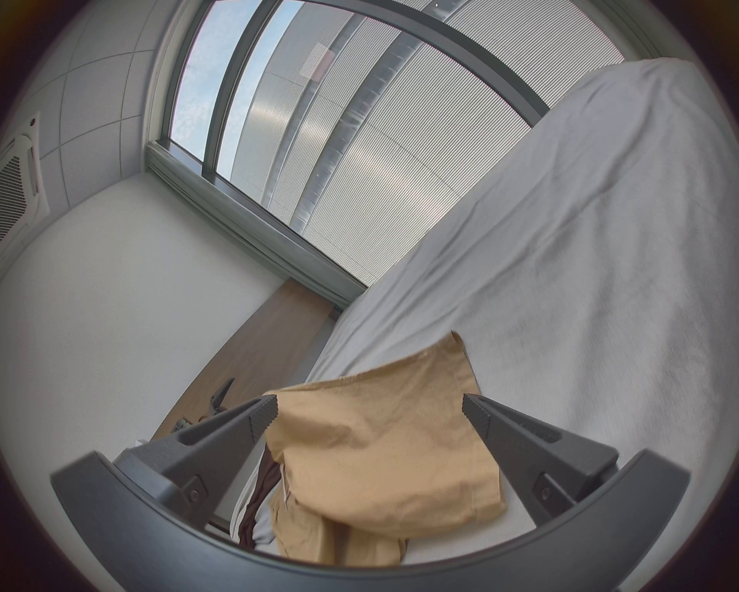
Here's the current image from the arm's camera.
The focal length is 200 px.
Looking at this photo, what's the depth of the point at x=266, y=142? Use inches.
Around 39.1 inches

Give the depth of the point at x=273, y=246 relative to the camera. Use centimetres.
Around 123.1 centimetres

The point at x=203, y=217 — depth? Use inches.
Around 50.8 inches

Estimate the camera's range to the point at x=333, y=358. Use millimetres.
Around 814 millimetres

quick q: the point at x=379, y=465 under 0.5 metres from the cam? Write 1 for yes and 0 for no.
1

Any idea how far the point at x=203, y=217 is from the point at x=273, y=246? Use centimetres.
Around 80.1 centimetres

